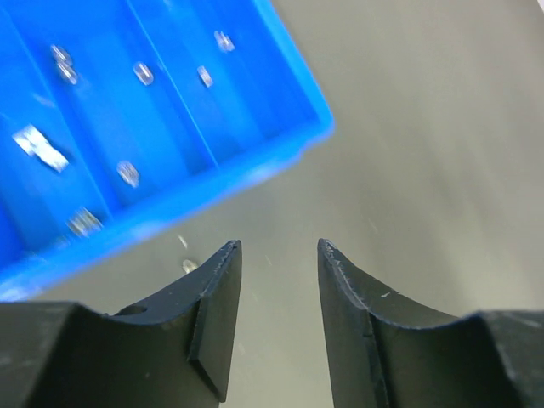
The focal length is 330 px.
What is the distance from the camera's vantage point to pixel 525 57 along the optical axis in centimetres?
39.9

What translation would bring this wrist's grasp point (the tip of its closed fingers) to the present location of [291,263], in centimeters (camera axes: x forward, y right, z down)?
(15.9, 1.3, 3.5)

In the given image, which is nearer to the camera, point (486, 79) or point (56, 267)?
point (56, 267)

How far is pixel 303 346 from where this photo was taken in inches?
11.74

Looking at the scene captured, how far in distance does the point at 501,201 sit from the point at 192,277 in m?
0.379

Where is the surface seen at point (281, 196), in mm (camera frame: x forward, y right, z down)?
(316, 5, -7)

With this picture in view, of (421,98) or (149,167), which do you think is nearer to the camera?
(149,167)

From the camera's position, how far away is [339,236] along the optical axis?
32.0 centimetres

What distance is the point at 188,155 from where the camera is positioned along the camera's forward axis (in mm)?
301

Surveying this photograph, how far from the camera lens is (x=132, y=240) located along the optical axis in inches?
11.23

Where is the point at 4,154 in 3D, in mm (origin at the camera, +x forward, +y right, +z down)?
(271, -224, -42)

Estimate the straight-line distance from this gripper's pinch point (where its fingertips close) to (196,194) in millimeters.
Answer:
94

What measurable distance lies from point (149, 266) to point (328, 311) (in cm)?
21.7

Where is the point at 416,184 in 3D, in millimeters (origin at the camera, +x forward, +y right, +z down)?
(345, 146, -21)

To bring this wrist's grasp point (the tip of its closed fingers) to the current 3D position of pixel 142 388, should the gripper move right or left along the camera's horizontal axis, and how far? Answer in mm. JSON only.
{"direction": "left", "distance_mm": 22}

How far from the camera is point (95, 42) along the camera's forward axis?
0.978ft

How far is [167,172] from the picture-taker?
0.295 meters

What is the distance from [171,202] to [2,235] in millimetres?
150

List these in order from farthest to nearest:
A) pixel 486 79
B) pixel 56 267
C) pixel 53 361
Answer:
1. pixel 486 79
2. pixel 56 267
3. pixel 53 361

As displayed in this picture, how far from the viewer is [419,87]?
0.364 m

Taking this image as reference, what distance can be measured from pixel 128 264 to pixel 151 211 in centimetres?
9.7

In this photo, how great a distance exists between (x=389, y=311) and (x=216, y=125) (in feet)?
0.884

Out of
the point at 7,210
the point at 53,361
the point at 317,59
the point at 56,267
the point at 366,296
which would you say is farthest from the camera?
the point at 317,59

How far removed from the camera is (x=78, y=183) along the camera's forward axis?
279 mm

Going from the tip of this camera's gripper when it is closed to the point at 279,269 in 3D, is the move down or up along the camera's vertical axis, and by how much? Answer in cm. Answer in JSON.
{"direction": "down", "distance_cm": 4.0}

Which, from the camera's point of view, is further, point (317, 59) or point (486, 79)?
point (486, 79)

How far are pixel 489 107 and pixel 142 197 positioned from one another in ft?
1.269
